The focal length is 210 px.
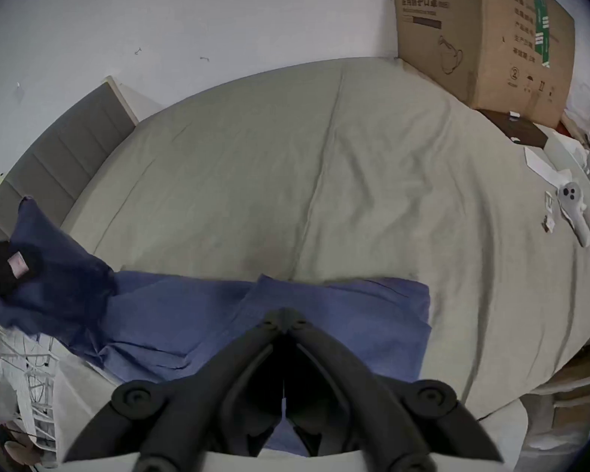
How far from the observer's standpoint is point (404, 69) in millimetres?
568

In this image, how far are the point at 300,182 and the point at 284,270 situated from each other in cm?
14.2

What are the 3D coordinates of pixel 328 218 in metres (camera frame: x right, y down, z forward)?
(0.043, -0.022, 0.269)

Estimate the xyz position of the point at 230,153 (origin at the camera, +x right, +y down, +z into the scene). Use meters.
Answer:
(-0.133, -0.170, 0.405)

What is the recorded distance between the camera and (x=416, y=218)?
243mm

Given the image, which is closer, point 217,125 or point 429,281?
point 429,281

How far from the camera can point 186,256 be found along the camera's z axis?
0.283 meters

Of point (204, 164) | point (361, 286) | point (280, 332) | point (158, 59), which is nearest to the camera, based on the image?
point (280, 332)

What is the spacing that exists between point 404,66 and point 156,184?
95.3cm

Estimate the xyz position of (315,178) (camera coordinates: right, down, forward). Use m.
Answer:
(0.032, -0.086, 0.312)

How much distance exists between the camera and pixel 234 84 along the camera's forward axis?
76.7 cm

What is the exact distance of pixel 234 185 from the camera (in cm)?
34.4

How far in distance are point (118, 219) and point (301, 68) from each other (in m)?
0.861

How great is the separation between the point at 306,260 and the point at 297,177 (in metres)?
0.145

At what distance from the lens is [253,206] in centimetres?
30.6

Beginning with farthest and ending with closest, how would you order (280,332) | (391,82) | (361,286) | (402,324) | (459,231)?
1. (391,82)
2. (459,231)
3. (361,286)
4. (402,324)
5. (280,332)

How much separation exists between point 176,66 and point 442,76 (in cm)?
116.5

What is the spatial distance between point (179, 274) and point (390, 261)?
10.67 inches

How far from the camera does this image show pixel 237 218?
301 millimetres

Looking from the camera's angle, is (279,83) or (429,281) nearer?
(429,281)

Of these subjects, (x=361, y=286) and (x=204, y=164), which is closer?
(x=361, y=286)

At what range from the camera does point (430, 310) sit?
0.184m

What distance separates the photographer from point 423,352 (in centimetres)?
15.1
